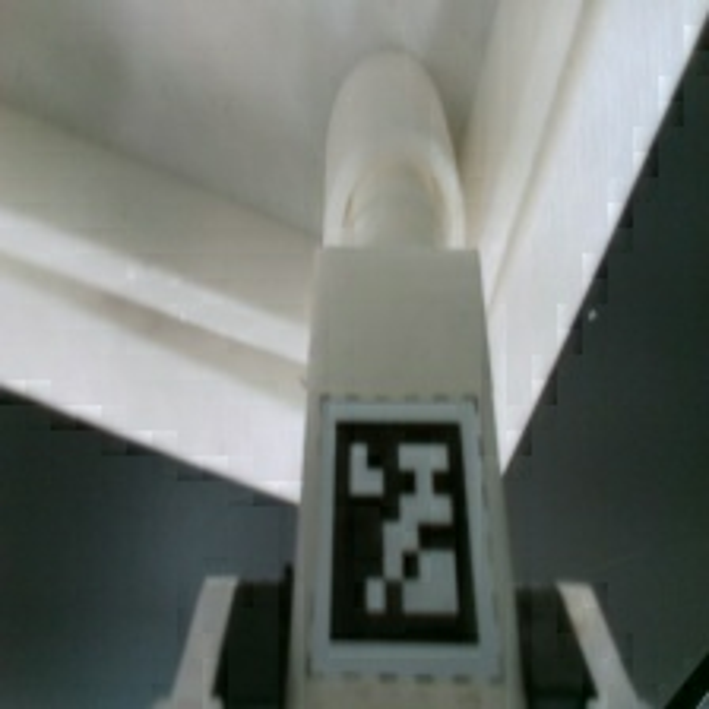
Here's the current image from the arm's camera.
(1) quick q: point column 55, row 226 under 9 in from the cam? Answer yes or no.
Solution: Yes.
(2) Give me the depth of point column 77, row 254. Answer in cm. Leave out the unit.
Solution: 11.6
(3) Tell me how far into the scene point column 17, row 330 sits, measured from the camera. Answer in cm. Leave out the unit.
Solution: 12.1
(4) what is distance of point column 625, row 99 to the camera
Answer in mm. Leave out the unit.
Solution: 106
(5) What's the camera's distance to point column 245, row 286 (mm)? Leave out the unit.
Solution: 125
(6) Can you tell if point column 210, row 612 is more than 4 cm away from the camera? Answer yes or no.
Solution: Yes.
